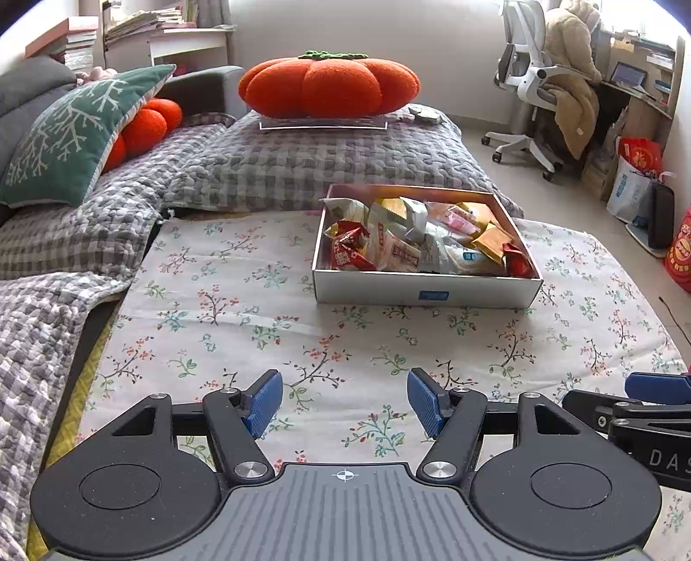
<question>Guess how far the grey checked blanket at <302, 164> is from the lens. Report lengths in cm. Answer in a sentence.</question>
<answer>The grey checked blanket at <302, 164> is at a depth of 45.4cm.</answer>
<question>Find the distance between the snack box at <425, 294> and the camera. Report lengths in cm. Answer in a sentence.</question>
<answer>The distance between the lens and the snack box at <425, 294> is 32.4cm.</answer>
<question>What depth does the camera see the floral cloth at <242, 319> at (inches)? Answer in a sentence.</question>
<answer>The floral cloth at <242, 319> appears at a camera distance of 12.6in.</answer>
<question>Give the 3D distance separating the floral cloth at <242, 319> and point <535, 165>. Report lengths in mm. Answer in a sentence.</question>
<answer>A string stretched from the floral cloth at <242, 319> to point <535, 165> would measure 1980mm.</answer>
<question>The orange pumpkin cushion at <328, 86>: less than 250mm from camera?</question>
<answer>No.</answer>
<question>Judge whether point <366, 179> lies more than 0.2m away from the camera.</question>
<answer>Yes.</answer>
